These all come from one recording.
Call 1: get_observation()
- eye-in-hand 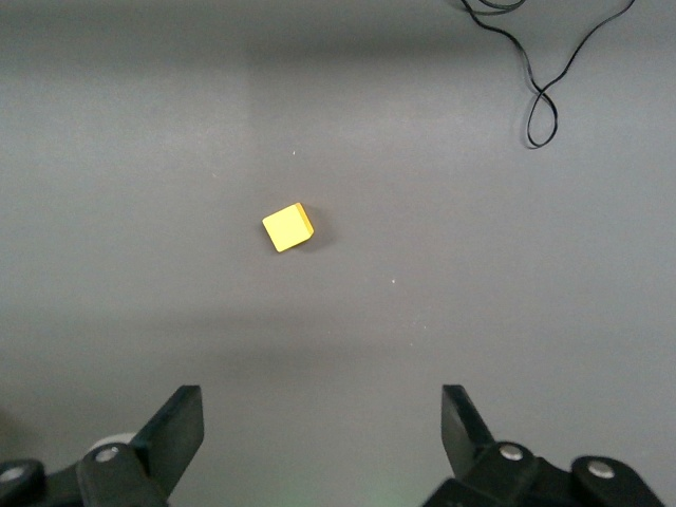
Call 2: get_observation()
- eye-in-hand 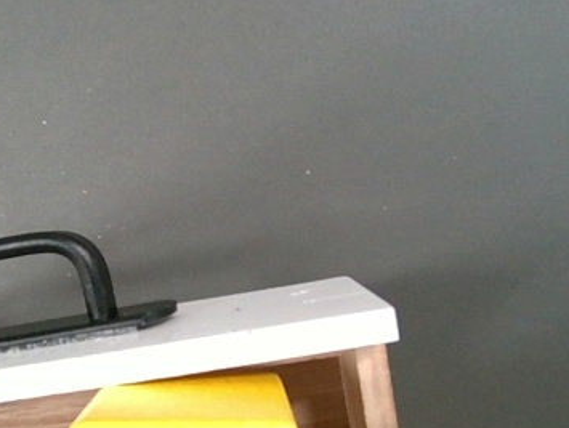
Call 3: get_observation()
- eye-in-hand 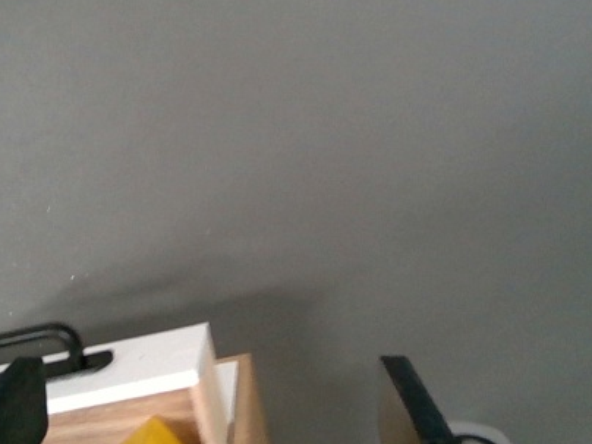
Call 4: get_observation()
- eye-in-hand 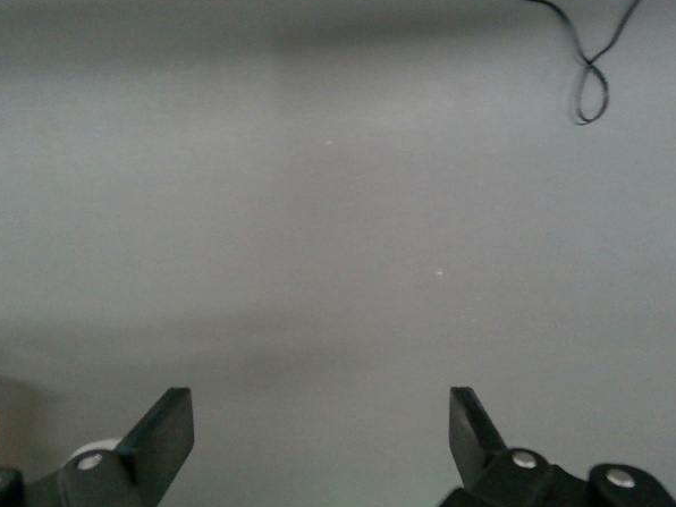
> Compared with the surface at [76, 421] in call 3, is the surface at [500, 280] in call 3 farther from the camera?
yes
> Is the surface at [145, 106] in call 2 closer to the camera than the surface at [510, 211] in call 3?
yes
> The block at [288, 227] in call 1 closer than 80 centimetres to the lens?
yes
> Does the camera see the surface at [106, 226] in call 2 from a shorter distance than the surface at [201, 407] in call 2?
no
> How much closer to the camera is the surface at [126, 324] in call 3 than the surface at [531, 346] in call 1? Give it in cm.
9.1 centimetres
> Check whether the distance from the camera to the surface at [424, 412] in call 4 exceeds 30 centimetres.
yes
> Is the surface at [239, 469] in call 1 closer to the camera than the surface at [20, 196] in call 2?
no
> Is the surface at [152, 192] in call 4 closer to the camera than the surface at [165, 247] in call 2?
no
